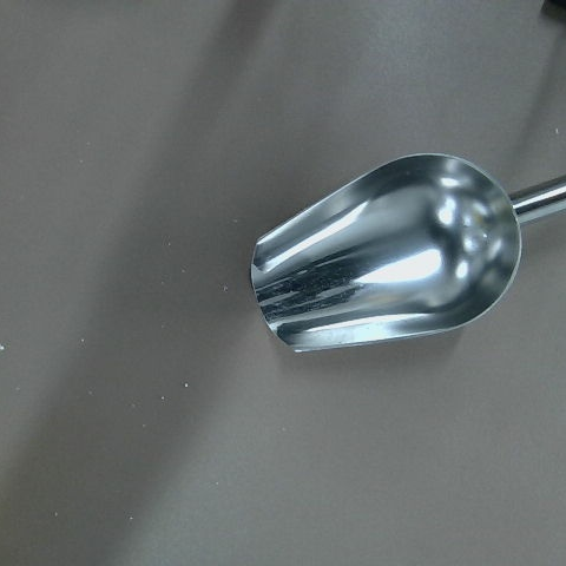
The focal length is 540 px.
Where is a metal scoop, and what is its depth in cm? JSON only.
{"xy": [409, 252], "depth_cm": 30.7}
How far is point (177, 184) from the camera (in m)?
0.339
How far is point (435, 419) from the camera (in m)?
0.326
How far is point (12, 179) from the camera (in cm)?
34.3
